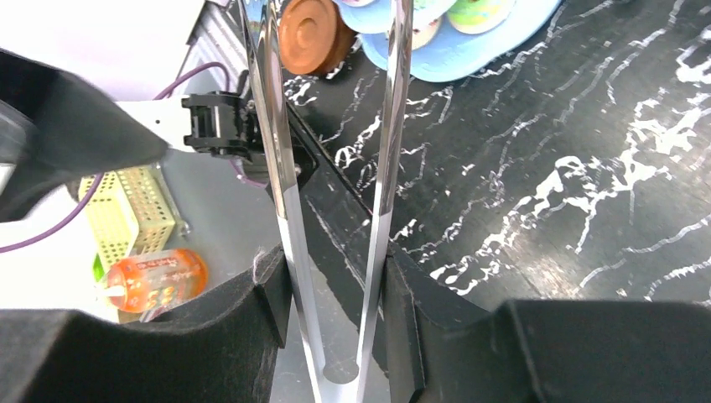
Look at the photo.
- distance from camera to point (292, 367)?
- 23.2 inches
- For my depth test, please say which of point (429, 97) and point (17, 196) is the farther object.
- Point (429, 97)
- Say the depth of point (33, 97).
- 7.9 inches
